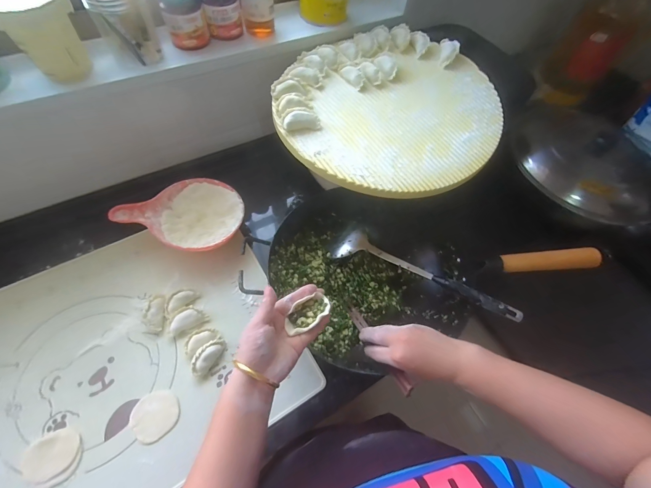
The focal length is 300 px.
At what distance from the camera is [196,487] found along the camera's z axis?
0.889 feet

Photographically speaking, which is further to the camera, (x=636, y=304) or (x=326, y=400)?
(x=636, y=304)

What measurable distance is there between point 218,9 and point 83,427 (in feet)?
2.33

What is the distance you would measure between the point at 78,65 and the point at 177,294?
15.94 inches

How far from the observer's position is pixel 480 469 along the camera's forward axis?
21.6cm

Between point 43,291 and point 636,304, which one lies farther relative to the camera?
point 636,304

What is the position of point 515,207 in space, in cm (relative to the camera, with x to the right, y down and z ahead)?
(46.6, -9.0, 73.3)

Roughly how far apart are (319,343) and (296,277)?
0.12 m

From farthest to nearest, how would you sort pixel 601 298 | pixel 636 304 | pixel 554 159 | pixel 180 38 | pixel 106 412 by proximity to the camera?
pixel 601 298
pixel 636 304
pixel 554 159
pixel 180 38
pixel 106 412

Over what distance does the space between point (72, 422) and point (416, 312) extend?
57.9cm

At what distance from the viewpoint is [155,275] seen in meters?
0.57

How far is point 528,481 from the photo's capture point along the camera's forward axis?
206mm

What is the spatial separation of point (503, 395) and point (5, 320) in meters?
0.76

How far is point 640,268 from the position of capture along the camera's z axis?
26.58 inches

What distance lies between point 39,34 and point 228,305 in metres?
0.50

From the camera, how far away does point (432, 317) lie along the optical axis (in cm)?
53.2

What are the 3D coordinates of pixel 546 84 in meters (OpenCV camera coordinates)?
(0.700, -0.504, 0.946)

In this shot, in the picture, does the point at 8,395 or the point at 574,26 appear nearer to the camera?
the point at 8,395

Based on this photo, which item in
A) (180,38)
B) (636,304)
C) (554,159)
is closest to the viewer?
(180,38)

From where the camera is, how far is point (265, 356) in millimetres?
327

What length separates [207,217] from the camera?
0.62 m

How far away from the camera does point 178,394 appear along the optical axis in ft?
1.55

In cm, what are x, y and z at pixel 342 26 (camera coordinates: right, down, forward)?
(3.6, -46.3, 63.6)
